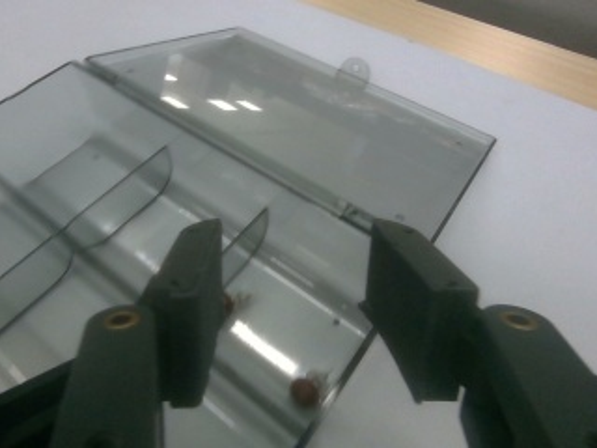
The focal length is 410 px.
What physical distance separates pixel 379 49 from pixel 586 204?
15.5cm

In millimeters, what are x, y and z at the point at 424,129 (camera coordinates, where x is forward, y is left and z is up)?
(239, -71, 54)

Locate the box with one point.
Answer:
(53, 232)

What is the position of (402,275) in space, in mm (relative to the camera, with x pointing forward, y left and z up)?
(85, -21, -10)

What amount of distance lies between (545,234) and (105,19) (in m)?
0.311

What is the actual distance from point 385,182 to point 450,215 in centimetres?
3.5

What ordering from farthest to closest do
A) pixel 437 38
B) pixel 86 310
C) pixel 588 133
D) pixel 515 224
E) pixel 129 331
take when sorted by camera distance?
pixel 437 38
pixel 588 133
pixel 515 224
pixel 86 310
pixel 129 331

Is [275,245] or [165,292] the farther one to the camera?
[275,245]

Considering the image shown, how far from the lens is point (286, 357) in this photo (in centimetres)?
15.7

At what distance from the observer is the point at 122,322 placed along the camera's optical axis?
6.7 centimetres

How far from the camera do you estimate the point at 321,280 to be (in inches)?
6.95

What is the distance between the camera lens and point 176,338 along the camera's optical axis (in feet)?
0.227

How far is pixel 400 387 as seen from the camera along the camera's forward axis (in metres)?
0.157

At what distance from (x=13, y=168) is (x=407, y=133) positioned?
208 mm

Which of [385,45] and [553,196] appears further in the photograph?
[385,45]

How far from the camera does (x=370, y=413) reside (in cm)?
15.1

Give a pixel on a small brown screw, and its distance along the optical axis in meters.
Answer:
(301, 389), 0.151 meters

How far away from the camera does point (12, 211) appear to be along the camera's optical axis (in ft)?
0.603

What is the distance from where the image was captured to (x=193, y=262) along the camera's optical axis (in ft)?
0.260
